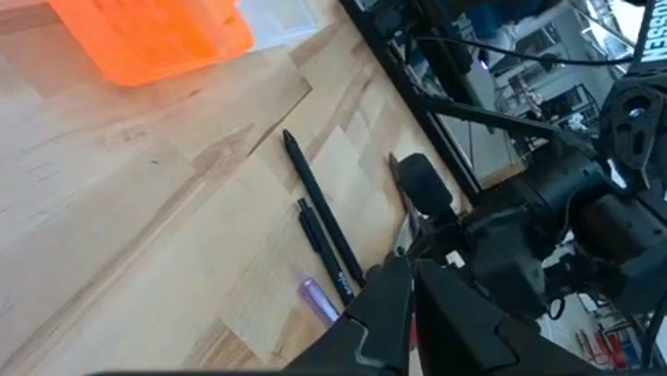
How far does the point at 174,292 lie from the point of view of this shot in centimeters? Reply in plain English. The camera is 21.1 centimetres from the point at 174,292.
Is the point at 191,77 nearer the camera than the point at 56,151, or is it the reverse? Reply in plain English. Pretty sure it's the point at 56,151.
What is the depth separation between the point at 297,268 and the point at 294,22, the farther of the two in centimeters? Reply in plain English. 12.6 centimetres more distance.
distance camera the point at 61,317
(Unit: centimeters) Reply in plain English. It's about 17.2 centimetres away.
